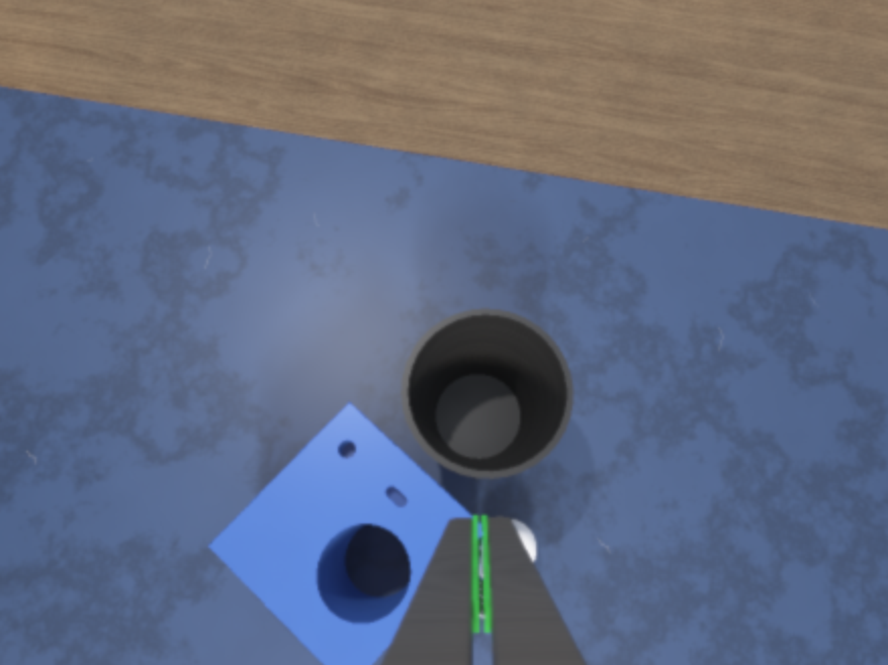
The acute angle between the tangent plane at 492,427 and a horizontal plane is 0 degrees.
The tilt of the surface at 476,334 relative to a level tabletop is 81 degrees.
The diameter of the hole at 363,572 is 39 millimeters.
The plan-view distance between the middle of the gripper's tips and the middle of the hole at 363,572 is 47 millimeters.
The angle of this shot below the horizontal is 73 degrees.
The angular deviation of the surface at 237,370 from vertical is 90 degrees.
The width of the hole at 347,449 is 8 millimeters.
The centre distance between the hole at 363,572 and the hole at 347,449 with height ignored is 52 millimeters.
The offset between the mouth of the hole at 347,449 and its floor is 10 millimeters.
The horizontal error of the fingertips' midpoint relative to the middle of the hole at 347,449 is 61 millimeters.
